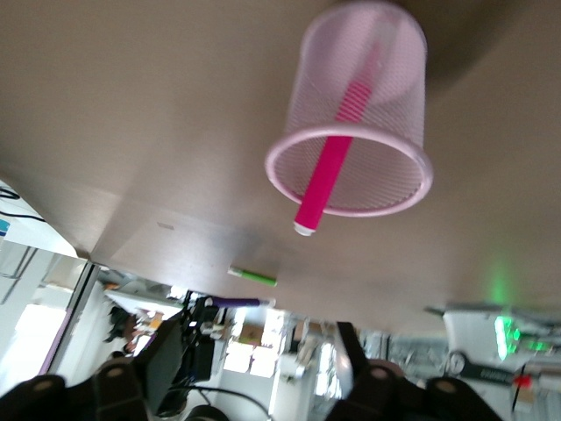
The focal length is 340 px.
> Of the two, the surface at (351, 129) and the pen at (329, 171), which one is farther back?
The pen at (329, 171).
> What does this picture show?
An upside-down view of a tabletop with a pink mesh cup containing a pink marker, other markers nearby, and dark gripper fingers in front of a cluttered room.
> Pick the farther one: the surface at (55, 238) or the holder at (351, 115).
The surface at (55, 238).
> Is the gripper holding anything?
No, the gripper does not appear to be holding anything.
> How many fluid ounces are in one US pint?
16 fluid ounces
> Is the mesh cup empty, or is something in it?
Something is in it
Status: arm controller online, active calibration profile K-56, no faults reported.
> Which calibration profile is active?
The active calibration profile is K-56.
